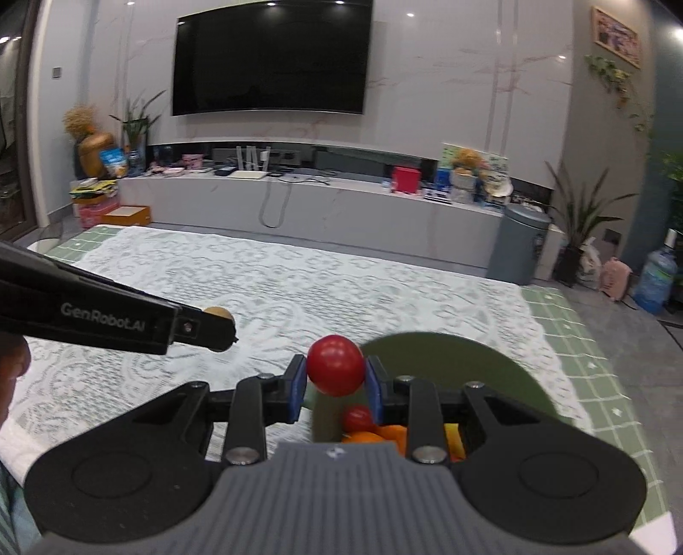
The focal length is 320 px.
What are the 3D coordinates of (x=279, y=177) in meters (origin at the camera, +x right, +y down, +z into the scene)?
(-0.309, -0.598, 1.651)

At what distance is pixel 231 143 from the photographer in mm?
1749

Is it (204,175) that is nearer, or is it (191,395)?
(191,395)

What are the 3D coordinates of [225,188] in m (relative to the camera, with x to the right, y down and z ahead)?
(-0.610, -0.546, 1.628)

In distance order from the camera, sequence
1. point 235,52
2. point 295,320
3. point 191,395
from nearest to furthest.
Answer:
point 191,395 → point 295,320 → point 235,52

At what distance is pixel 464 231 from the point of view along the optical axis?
1.518 metres

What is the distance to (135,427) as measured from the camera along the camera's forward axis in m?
0.058

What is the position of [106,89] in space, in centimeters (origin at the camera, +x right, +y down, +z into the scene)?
(-175.0, -149.9, 159.1)

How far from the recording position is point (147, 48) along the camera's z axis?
4.668 feet

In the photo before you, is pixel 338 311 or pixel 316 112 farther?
pixel 316 112

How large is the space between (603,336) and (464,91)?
56.99 inches

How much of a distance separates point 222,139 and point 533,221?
1780 millimetres

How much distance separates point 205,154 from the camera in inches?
72.84

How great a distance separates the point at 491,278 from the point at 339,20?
61.19 inches

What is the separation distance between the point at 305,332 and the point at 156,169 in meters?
1.965

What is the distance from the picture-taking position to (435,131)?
60.53 inches

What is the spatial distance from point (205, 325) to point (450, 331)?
1.164 ft

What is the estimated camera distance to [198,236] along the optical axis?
2.097ft

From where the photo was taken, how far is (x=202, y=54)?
1.395 meters

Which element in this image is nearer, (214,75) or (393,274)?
(393,274)

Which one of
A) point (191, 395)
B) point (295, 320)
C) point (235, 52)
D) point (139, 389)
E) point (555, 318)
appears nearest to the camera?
point (191, 395)

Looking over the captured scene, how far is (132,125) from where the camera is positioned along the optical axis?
1.646 meters

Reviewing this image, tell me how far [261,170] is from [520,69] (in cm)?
162.0
